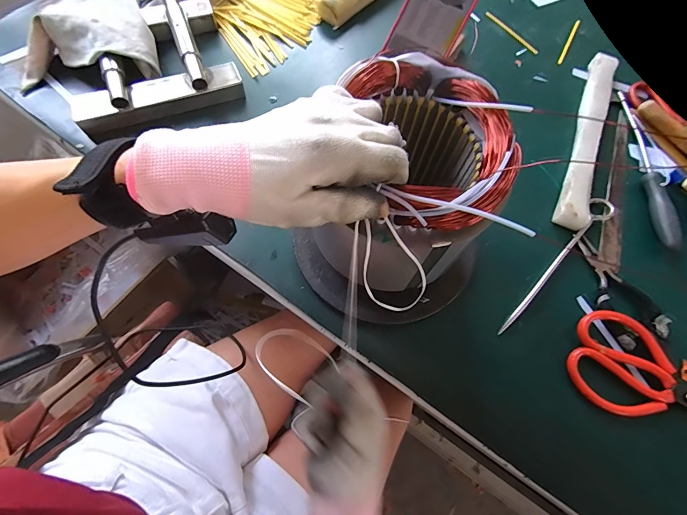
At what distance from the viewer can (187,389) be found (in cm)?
46.2

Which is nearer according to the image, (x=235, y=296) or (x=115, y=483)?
(x=115, y=483)

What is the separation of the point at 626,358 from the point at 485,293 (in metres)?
0.14

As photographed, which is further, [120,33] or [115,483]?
[120,33]

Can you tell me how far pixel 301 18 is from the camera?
523mm

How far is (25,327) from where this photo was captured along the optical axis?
79.3 cm

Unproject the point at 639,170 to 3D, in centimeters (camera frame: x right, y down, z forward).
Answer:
(37.5, -11.1, 44.8)

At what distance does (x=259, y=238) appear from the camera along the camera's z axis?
1.272ft

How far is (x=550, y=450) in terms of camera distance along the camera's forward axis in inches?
13.06

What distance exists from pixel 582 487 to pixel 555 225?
0.27 meters

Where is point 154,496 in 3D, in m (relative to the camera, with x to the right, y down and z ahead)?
(-0.191, 0.242, 0.358)

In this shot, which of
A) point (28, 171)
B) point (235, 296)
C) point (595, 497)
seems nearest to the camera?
point (28, 171)

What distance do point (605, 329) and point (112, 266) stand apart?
2.514ft

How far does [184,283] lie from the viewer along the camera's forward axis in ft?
3.75

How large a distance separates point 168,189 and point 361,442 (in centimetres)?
21.8

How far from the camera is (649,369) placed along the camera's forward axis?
33.9 centimetres

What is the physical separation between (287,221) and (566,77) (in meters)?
0.53

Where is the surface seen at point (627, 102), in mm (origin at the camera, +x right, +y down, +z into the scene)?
(390, -214, 486)

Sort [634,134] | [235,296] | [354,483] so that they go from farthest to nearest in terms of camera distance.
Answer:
1. [235,296]
2. [634,134]
3. [354,483]

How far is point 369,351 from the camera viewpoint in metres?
0.36

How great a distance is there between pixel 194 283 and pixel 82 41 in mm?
822

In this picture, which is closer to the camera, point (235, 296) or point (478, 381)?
point (478, 381)

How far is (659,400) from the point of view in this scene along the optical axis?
331 mm
